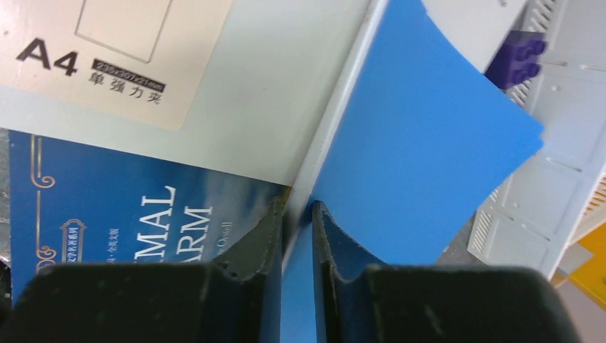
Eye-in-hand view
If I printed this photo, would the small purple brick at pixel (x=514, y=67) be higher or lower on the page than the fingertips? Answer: higher
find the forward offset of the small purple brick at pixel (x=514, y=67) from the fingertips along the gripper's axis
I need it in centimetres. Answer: 11.0 cm
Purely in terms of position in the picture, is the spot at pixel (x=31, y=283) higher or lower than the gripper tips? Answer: lower
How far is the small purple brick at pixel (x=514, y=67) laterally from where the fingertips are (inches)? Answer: right: 5.9 in
